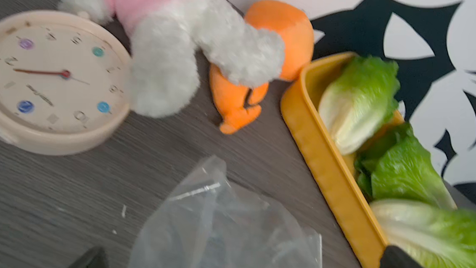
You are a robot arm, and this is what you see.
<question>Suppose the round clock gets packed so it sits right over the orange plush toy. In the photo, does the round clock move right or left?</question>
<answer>Right.</answer>
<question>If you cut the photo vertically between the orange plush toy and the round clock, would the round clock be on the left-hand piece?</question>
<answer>Yes.</answer>
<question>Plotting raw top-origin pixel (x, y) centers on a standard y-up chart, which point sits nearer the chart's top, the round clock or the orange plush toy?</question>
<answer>The round clock.</answer>
